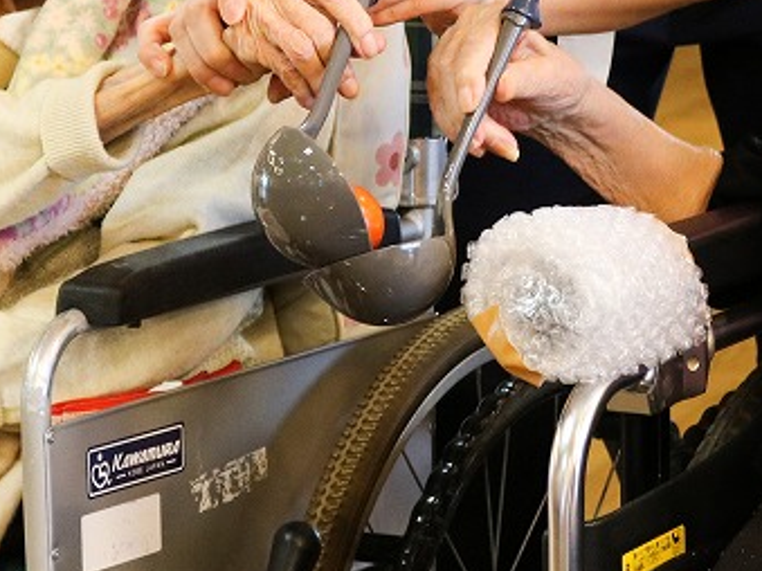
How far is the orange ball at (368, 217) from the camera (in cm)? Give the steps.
Opposite edges: (358, 185), (376, 249)
True size ≈ 4.6 cm
Size in pixels = √((376 - 358)² + (249 - 185)²) = 66 px
Focal length ≈ 2340 px
Depth = focal length × true size / size in pixels = 2340 × 4.6 / 66 = 163.1 cm
